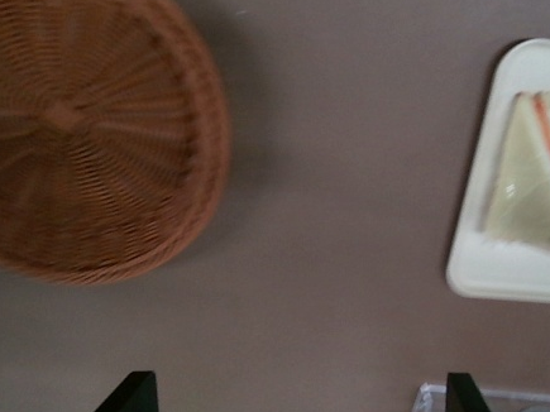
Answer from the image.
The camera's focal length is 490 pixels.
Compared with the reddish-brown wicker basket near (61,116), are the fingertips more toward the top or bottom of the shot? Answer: Bottom
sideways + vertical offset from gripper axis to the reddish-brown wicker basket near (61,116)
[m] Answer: Left 0.23 m, up 0.10 m
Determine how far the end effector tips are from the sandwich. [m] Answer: 0.37 m
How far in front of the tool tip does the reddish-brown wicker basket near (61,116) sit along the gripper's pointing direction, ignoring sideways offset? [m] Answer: 0.29 m
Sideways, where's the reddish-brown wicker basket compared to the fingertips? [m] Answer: Left 0.23 m
